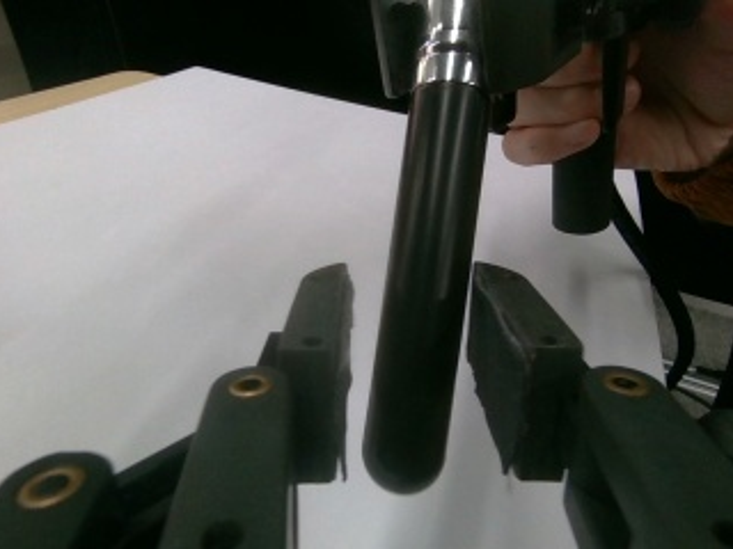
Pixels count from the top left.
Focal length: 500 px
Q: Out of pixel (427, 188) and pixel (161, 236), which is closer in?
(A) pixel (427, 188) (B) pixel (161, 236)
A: (A)
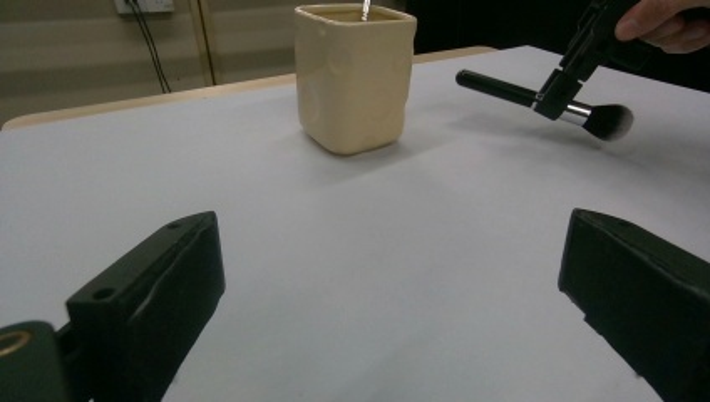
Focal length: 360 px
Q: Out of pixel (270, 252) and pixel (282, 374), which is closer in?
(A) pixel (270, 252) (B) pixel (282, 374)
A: (B)
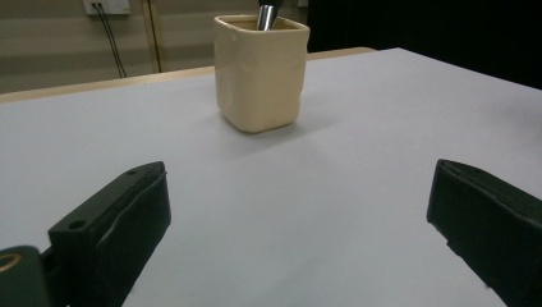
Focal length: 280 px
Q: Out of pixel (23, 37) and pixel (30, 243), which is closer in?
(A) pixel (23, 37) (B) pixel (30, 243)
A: (B)
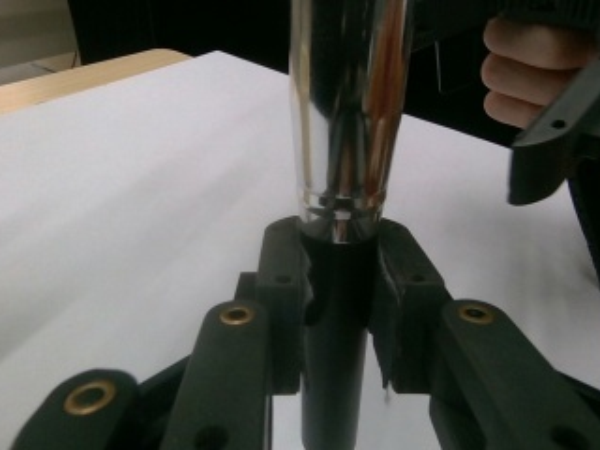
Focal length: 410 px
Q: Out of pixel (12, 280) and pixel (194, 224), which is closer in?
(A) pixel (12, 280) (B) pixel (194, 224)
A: (A)
